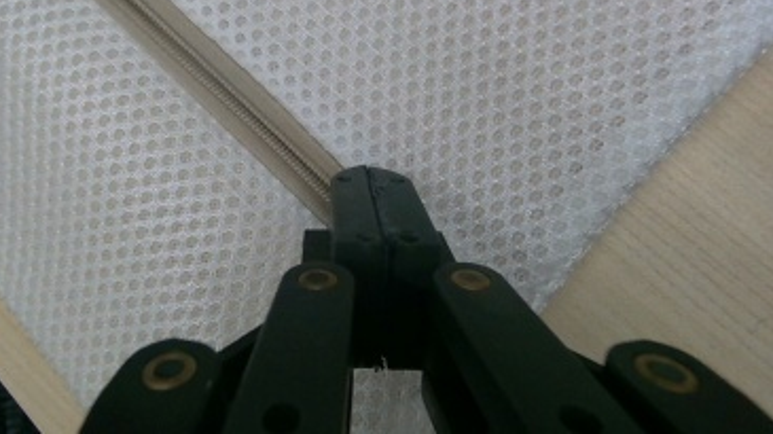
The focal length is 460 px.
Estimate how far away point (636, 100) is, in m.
0.102
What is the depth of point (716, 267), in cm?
9.7
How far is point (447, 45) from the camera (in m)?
0.111
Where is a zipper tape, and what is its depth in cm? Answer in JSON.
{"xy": [198, 62], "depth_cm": 12.3}
